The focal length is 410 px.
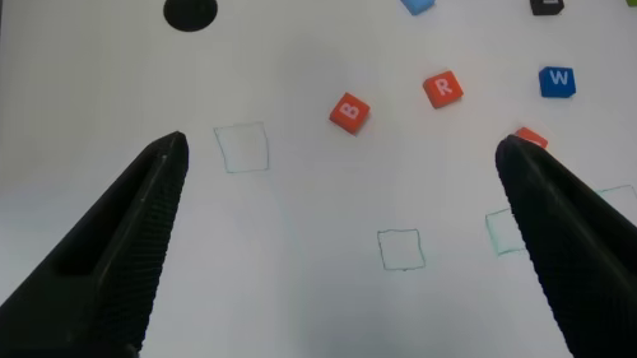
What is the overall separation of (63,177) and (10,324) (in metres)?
0.380

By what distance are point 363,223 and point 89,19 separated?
1.203ft

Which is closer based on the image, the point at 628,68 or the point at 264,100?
the point at 264,100

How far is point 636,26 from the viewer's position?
48.4 cm

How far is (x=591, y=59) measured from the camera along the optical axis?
468 mm

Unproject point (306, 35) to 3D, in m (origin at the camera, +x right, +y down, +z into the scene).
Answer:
(-0.013, -0.159, 0.448)

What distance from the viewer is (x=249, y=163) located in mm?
407

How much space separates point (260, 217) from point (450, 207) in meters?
0.187

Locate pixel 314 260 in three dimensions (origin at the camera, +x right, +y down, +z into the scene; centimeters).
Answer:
(-0.4, 7.6, 38.8)

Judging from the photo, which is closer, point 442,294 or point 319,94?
point 442,294

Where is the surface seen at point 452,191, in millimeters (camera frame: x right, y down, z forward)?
(134, 12, 416)

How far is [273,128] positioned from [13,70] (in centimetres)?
27.9

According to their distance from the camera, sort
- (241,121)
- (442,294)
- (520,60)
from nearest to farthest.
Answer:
(442,294) < (241,121) < (520,60)

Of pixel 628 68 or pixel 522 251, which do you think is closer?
pixel 522 251

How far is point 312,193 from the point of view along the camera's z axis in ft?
1.327

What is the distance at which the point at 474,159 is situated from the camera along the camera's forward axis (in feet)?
1.399

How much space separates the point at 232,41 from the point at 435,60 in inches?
8.78

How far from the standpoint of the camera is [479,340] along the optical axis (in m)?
0.383

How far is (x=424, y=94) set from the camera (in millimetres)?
440

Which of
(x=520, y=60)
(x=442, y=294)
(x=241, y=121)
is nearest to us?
(x=442, y=294)

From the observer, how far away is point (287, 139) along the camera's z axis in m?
0.416

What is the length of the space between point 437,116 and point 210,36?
0.259m

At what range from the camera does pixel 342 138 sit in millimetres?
421
